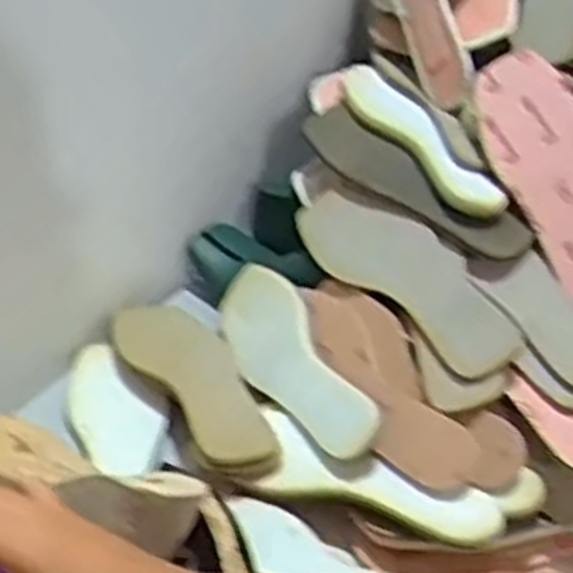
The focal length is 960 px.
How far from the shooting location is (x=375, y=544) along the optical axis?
69.9 cm

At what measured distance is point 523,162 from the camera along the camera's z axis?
0.786m

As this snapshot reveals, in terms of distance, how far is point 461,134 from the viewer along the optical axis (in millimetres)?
836

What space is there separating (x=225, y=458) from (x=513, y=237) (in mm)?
290

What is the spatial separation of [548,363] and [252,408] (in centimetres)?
23.8

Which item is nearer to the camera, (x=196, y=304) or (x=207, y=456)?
(x=207, y=456)

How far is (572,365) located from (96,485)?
36.1cm

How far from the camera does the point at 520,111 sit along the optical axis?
785 mm

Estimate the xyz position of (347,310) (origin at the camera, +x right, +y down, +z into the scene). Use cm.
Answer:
(5.0, 2.0, 79.2)

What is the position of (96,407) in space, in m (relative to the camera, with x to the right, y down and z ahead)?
(-0.176, 0.112, 0.879)

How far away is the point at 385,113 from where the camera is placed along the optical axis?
0.864 meters

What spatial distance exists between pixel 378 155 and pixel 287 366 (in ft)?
0.687

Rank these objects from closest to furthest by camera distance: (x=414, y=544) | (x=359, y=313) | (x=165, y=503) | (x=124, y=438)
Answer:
(x=165, y=503) → (x=414, y=544) → (x=359, y=313) → (x=124, y=438)

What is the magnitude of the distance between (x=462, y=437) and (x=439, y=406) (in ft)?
0.108

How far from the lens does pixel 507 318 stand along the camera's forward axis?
2.419 ft

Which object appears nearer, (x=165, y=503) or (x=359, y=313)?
(x=165, y=503)

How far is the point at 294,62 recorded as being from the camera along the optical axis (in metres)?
0.952

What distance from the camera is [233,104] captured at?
952 mm

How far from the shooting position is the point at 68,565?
0.333 m

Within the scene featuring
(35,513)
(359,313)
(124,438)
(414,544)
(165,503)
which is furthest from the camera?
(124,438)

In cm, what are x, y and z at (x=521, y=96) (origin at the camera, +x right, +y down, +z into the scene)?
(19.1, -15.4, 79.0)

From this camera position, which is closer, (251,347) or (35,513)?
(35,513)

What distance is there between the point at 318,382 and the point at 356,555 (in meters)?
0.139
